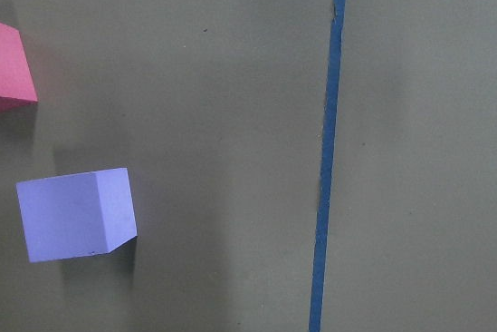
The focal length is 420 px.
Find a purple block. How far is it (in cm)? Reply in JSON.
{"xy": [72, 214], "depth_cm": 30.2}
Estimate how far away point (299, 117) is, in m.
0.353
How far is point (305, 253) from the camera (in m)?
0.363
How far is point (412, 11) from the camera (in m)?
0.344
